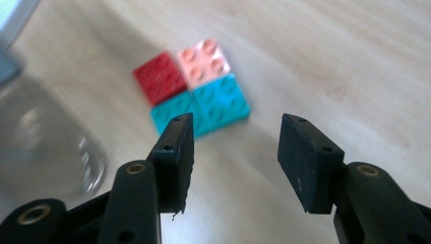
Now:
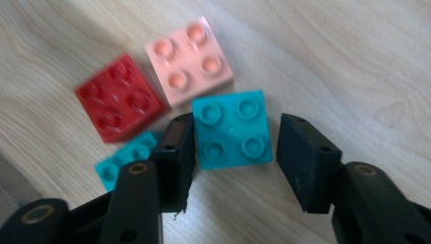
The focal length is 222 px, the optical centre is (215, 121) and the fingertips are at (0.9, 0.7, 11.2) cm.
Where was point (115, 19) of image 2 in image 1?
[157, 33]
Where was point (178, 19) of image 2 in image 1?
[199, 35]
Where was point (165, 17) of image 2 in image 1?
[190, 34]
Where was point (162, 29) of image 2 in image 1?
[188, 41]
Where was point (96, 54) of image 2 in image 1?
[143, 54]
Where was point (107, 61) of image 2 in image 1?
[153, 56]
